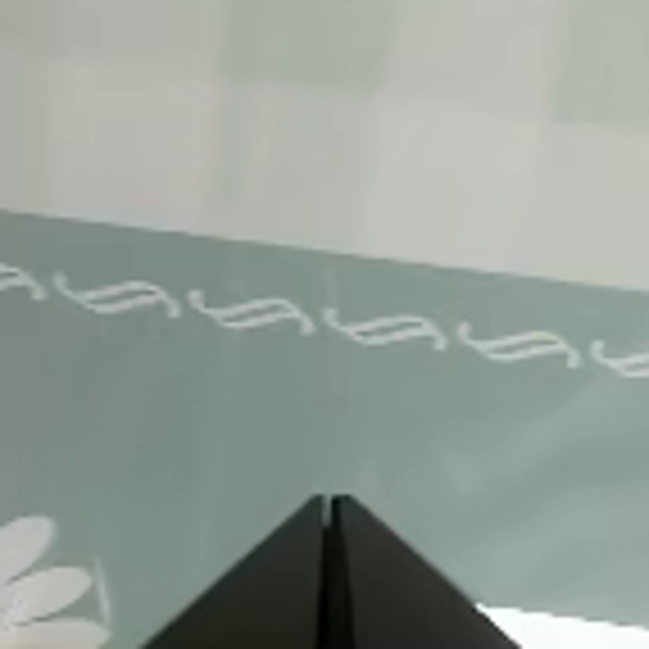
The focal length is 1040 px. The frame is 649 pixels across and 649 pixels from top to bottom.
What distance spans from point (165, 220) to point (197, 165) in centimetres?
1.8

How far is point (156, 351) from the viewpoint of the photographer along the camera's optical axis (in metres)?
0.295

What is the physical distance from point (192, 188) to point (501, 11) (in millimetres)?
92

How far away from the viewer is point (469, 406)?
0.975ft

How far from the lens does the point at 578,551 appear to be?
0.313 m

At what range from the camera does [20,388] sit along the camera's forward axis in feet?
0.980

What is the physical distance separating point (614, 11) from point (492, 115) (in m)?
0.039

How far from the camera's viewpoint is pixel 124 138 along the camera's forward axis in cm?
27.4

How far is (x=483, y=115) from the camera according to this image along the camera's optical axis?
0.889ft

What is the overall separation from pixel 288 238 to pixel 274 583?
0.478ft

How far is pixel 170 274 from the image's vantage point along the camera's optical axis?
28.7 centimetres

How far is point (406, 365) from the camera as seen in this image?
29.4 centimetres

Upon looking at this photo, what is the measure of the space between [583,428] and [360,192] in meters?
0.093

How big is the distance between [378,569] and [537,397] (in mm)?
148

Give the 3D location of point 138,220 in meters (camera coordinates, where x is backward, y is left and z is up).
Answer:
(-0.282, 0.050, 0.028)

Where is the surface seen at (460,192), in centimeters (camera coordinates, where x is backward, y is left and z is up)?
(-27.8, -3.6, 3.5)

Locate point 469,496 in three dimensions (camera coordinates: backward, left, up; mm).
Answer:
(-307, -43, -51)

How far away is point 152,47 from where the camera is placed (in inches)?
10.50
